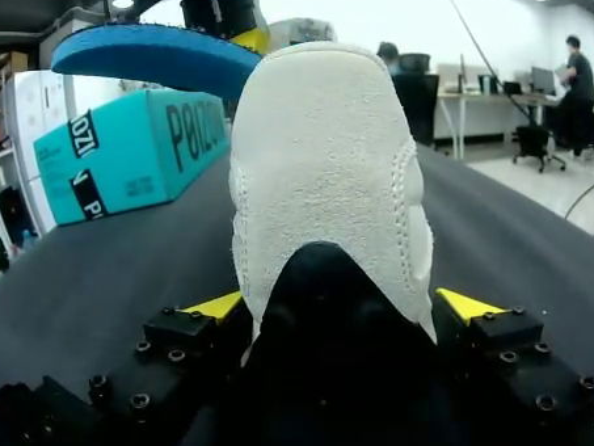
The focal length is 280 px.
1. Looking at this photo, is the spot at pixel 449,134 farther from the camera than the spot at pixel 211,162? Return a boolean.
true
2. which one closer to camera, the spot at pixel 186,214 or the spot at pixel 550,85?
the spot at pixel 186,214
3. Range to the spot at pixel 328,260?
78 mm
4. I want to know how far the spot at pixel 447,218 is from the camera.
205 mm
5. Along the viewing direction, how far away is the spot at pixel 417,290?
77 mm
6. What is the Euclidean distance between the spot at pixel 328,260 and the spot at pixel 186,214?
271 mm
